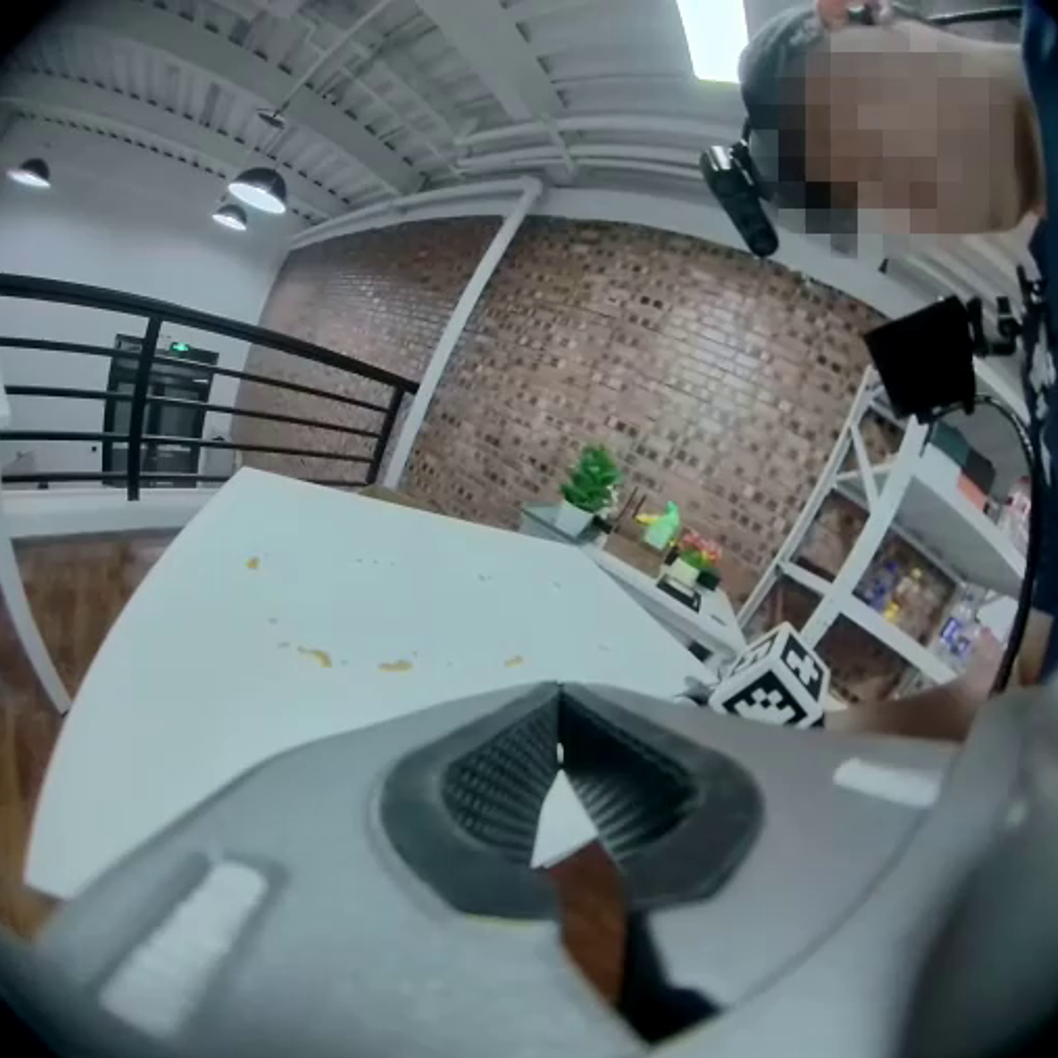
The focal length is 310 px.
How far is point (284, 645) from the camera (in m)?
0.220
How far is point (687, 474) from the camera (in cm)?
135.0
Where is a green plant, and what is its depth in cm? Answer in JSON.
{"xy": [589, 485], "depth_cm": 89.4}
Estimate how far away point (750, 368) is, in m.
1.196
